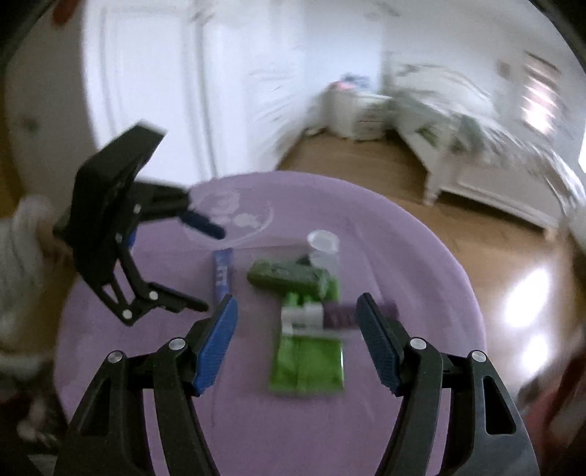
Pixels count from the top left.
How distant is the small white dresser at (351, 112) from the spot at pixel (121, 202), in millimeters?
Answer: 2642 millimeters
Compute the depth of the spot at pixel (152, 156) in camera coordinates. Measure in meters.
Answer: 0.558 meters
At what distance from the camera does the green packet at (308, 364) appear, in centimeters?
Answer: 18.7 centimeters
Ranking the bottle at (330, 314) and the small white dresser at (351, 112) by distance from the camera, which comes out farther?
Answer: the small white dresser
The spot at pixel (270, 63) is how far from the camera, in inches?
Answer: 43.3 inches
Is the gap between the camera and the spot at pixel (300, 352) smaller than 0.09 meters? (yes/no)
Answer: no
